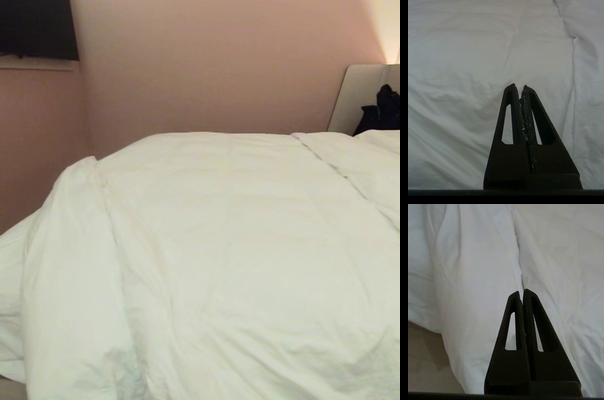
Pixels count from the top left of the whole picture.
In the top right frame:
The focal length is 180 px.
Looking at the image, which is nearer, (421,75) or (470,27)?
(421,75)

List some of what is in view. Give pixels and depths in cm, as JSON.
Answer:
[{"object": "duvet", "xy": [442, 81], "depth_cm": 43.6}]

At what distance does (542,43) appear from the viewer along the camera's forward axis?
509 mm

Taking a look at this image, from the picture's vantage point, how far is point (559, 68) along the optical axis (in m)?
0.421

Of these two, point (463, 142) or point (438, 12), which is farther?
point (438, 12)

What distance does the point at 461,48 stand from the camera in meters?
0.486

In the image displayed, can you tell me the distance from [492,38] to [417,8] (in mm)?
547

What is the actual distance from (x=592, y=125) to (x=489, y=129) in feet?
0.778

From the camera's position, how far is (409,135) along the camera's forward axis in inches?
17.13

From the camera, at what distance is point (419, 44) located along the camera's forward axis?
19.55 inches

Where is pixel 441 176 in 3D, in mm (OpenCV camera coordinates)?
(-159, 196, 434)

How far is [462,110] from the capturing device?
0.429m

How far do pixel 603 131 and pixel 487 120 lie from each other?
0.850 feet

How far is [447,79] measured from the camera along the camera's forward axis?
0.436 m

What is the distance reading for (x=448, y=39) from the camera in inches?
20.43

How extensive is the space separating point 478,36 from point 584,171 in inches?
18.30

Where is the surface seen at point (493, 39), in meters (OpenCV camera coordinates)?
(-0.038, -0.176, 0.532)

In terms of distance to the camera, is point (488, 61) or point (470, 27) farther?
point (470, 27)
